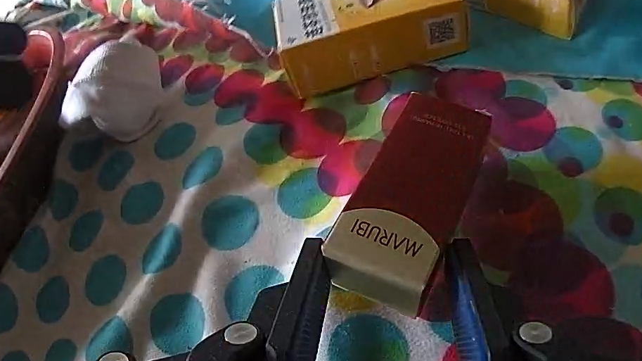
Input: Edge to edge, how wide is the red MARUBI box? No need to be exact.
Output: ~3 cm
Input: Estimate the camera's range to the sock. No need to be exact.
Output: ~18 cm
